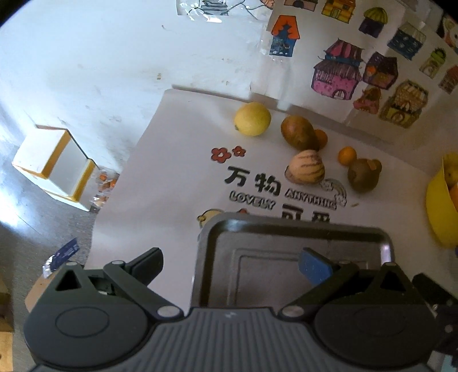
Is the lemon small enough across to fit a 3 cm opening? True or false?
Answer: False
